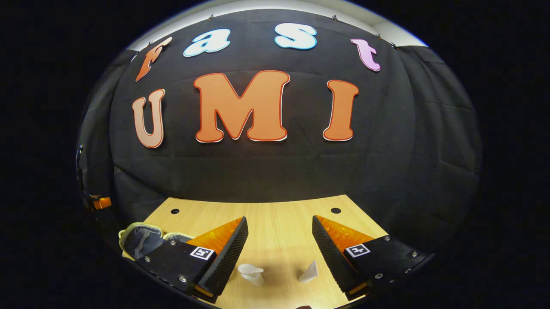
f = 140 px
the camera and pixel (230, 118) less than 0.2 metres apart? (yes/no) no
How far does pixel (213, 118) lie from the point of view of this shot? 0.452 metres
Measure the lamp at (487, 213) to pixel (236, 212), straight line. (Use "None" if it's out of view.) None
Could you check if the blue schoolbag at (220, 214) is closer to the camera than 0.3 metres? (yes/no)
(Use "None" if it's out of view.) None
